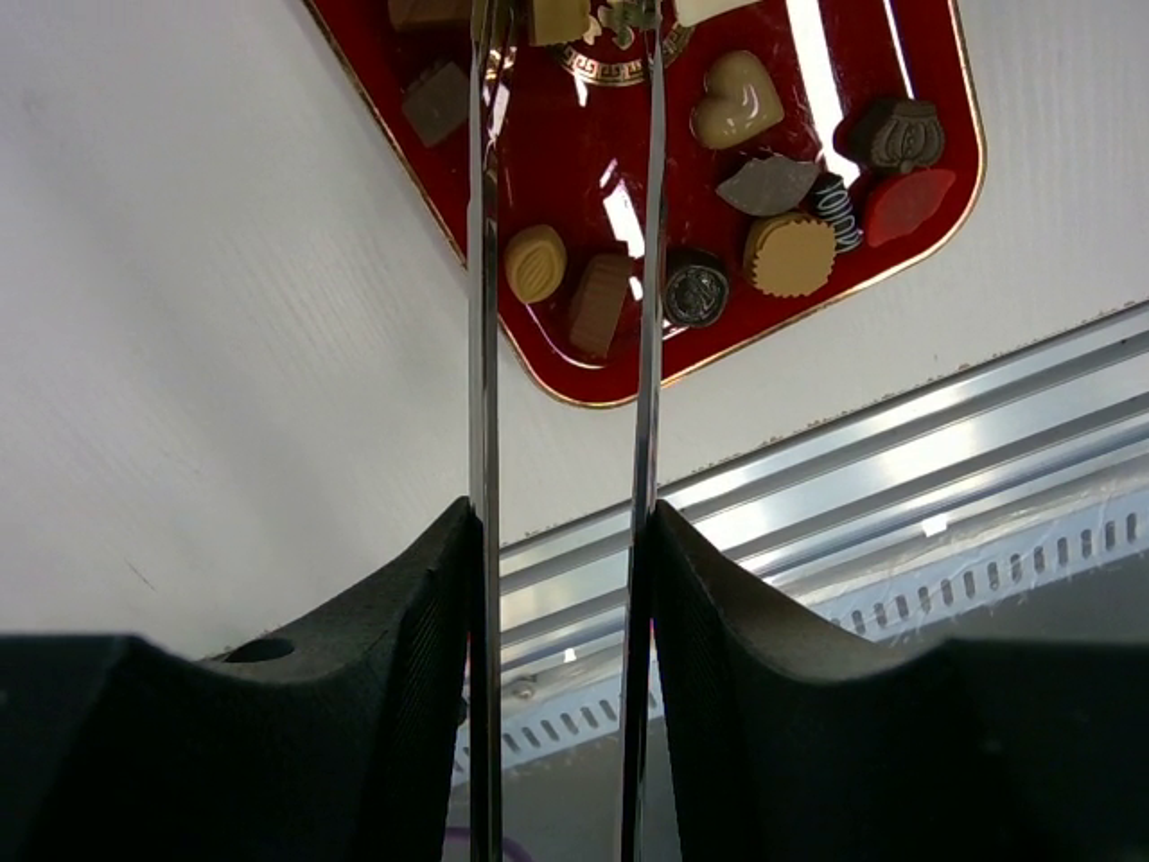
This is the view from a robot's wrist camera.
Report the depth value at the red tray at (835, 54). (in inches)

8.8in

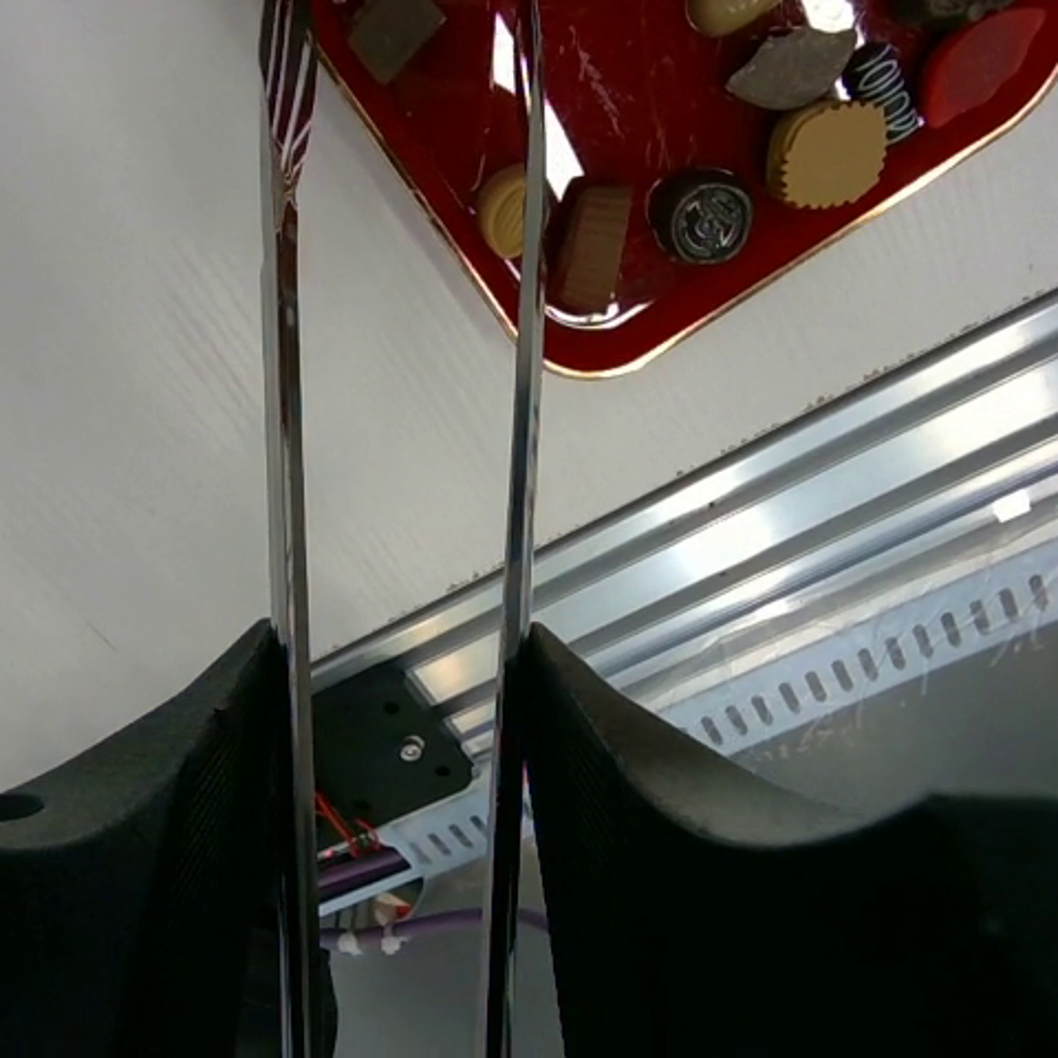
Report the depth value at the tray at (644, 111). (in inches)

9.7in

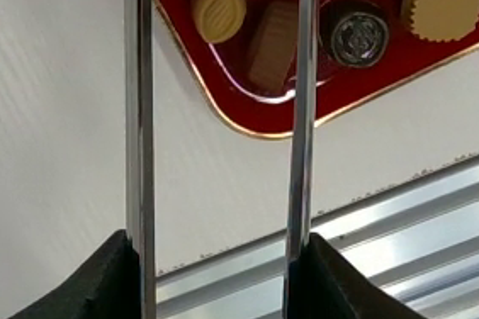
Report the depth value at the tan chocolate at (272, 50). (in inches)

10.1in

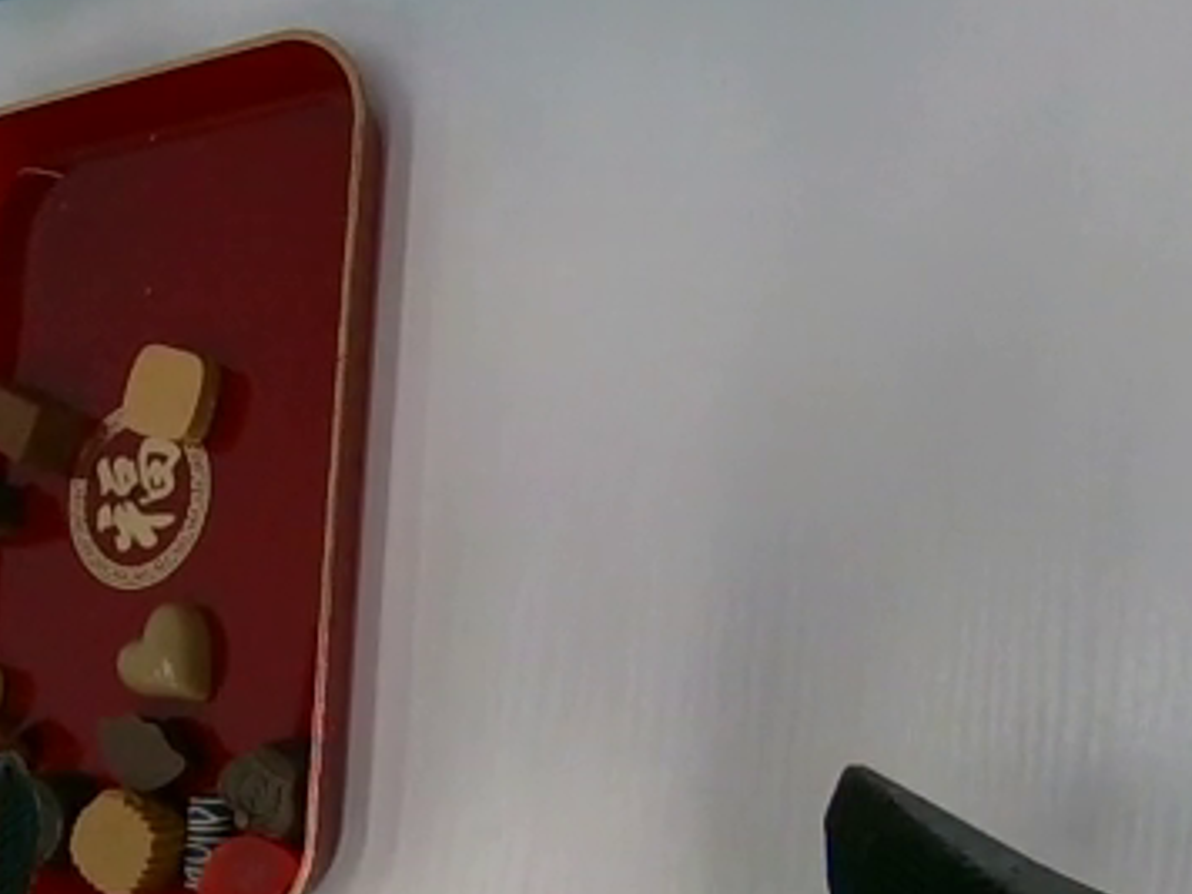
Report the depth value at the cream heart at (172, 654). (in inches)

14.1in

